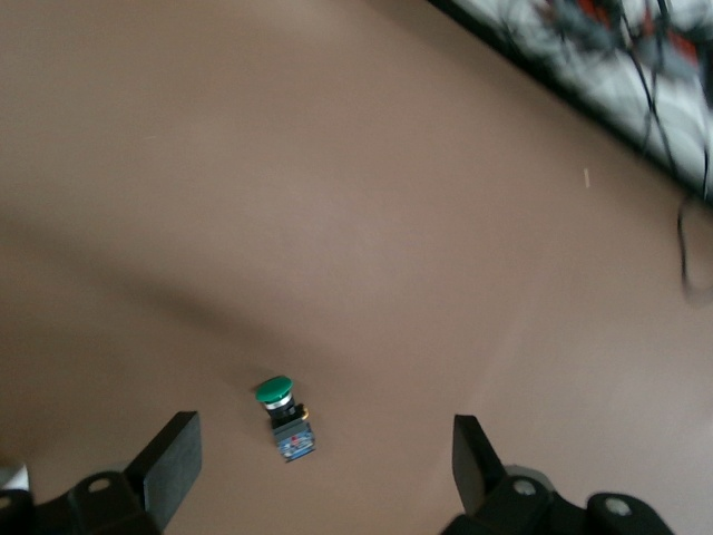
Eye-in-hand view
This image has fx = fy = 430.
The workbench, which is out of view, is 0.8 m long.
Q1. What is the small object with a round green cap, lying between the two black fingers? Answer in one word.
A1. Button

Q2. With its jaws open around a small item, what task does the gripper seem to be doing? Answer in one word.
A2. Grasping

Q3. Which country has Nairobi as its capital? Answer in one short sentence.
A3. Nairobi is the capital of Kenya.

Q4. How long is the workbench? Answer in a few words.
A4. 0.8 m long

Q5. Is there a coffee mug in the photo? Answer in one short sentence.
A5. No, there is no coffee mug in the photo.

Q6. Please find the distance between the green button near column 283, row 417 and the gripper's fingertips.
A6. About 11.5 inches

